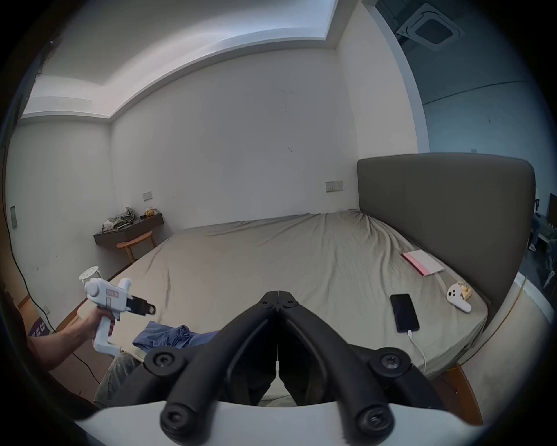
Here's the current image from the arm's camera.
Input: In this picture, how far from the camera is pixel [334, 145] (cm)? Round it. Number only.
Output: 141
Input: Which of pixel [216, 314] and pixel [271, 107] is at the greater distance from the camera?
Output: pixel [271, 107]
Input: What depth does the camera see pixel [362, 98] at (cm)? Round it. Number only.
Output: 104
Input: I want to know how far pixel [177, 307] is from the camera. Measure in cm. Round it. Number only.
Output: 54
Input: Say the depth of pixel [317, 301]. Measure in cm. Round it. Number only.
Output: 53
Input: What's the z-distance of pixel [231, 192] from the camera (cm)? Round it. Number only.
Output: 160
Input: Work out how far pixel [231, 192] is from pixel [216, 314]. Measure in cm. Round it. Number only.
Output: 128
